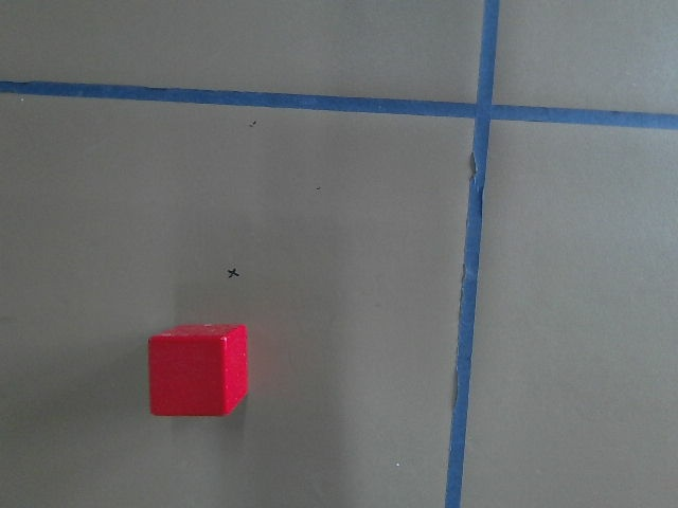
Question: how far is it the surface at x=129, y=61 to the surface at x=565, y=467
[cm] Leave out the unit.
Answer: 42

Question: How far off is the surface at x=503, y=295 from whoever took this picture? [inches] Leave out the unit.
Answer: 13

